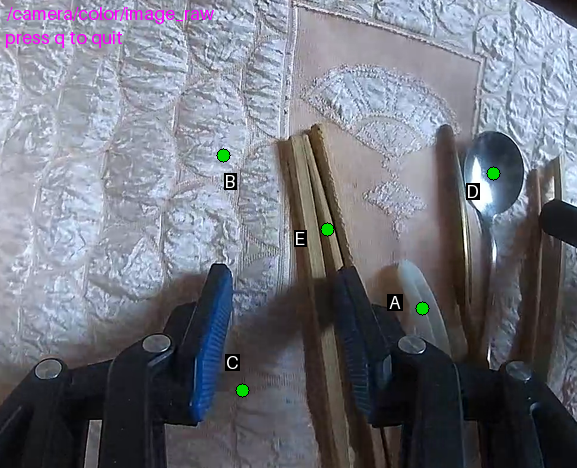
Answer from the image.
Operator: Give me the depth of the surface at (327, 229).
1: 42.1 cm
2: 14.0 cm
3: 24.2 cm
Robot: 2
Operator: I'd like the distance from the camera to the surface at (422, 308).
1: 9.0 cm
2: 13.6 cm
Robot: 2
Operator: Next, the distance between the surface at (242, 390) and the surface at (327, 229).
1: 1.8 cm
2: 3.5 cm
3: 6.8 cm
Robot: 3
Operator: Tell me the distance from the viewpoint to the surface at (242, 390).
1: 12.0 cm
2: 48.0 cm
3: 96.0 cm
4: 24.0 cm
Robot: 1
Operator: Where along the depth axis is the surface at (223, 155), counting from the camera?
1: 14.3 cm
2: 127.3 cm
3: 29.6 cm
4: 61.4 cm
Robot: 1
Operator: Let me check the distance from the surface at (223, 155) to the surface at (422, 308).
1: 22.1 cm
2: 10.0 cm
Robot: 2
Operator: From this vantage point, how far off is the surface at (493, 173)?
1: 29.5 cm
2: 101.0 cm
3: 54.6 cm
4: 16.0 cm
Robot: 4
